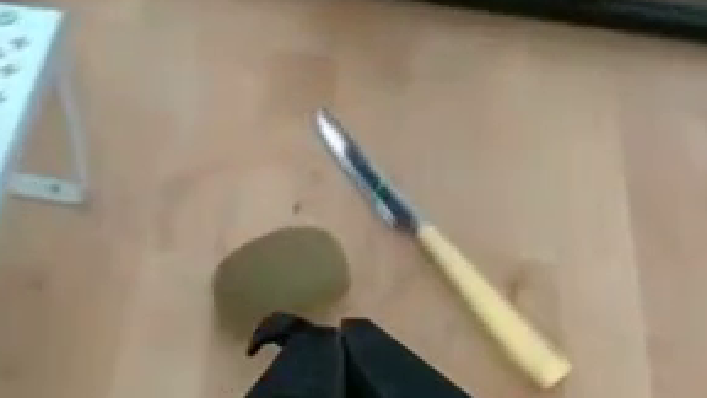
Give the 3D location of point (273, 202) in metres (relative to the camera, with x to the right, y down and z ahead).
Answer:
(-0.048, 0.002, 0.468)

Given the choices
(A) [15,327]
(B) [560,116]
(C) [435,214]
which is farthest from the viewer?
(B) [560,116]

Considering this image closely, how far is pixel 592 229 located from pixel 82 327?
30.1 centimetres

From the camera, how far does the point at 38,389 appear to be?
15.04 inches

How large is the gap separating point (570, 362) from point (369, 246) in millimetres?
124

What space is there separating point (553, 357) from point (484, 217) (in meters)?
0.10

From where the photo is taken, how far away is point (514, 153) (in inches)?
20.35

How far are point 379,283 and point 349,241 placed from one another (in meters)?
0.03

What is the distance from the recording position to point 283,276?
397mm

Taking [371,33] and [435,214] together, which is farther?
[371,33]

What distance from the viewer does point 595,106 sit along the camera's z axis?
0.55 metres

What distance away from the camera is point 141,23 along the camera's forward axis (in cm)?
53.3

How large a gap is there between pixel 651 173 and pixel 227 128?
0.27 metres

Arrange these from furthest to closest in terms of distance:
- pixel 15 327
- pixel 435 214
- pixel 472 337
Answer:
pixel 435 214 > pixel 472 337 > pixel 15 327

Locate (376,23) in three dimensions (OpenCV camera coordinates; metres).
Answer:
(0.015, -0.123, 0.566)

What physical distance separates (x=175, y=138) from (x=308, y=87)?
0.10 metres

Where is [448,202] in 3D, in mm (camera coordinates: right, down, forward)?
(55, 2, 487)

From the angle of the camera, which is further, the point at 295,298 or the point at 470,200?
the point at 470,200

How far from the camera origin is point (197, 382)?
39.8 centimetres

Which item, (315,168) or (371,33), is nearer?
(315,168)

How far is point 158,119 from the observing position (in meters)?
0.49

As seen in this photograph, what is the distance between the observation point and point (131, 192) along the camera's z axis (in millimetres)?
456

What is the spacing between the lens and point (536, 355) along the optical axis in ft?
1.39
